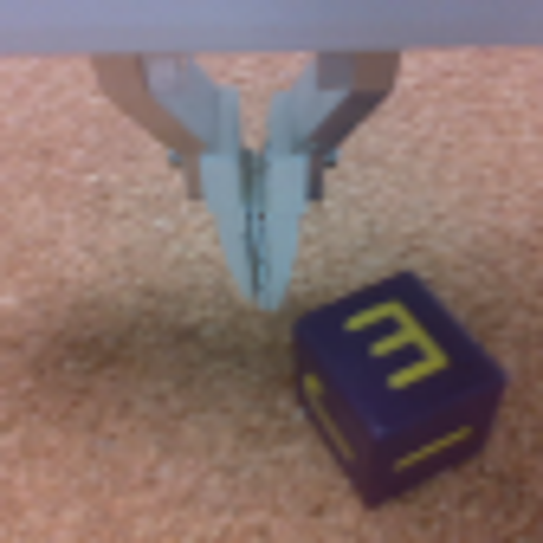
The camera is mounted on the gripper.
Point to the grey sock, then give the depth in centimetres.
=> I don't see any grey sock in this image.
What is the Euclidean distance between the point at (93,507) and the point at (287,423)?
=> ~5.2 cm
